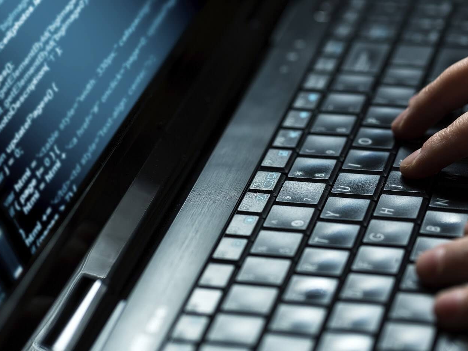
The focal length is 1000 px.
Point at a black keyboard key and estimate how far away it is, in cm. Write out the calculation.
Location: (236, 329)
Edge pixels: (209, 329), (264, 326)
Apparent size = √((264 - 209)² + (329 - 326)²) = 55 px
Real size ≈ 1.5 cm
Depth = focal length · real size / apparent size = 1000 · 1.5 / 55 = 27.3 cm
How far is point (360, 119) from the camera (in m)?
0.348
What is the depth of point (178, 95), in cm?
35.7
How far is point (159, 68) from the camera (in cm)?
35.6
